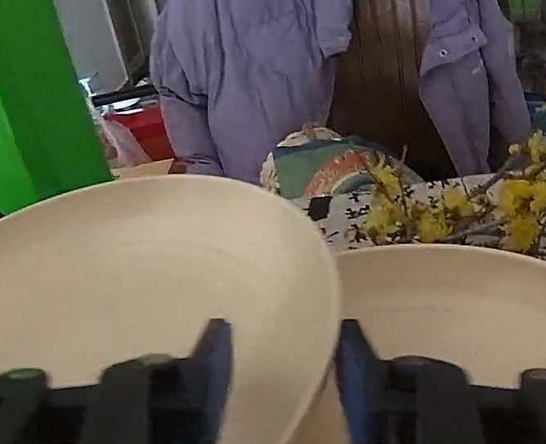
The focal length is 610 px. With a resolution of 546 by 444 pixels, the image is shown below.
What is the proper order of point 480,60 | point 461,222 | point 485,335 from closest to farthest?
point 485,335 < point 461,222 < point 480,60

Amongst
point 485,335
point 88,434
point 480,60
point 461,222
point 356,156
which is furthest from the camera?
point 480,60

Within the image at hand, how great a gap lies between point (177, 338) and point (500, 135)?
2.812ft

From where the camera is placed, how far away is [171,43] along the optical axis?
933 mm

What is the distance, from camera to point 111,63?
3133 millimetres

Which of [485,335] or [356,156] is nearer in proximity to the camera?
[485,335]

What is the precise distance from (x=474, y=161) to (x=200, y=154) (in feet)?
1.463

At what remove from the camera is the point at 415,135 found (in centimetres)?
90.8

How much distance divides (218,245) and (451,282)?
84mm

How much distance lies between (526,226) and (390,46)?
632 mm

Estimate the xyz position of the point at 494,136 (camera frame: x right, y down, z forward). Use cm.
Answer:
(35.8, -13.6, 92.9)

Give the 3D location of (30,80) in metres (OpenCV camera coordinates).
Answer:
(-0.140, -0.080, 0.323)

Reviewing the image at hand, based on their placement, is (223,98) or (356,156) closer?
(356,156)

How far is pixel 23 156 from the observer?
31.4 cm

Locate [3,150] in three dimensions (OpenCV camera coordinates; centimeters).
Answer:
(-14.9, -3.8, 30.9)

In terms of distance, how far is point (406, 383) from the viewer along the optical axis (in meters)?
0.094

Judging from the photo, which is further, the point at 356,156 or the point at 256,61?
the point at 256,61

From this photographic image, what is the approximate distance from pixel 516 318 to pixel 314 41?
764 millimetres

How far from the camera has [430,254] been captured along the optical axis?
215 millimetres

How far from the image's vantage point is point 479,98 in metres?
0.875

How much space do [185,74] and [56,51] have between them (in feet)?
1.988

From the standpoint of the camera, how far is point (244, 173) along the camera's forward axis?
964mm

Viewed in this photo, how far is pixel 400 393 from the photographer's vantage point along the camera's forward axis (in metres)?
0.093
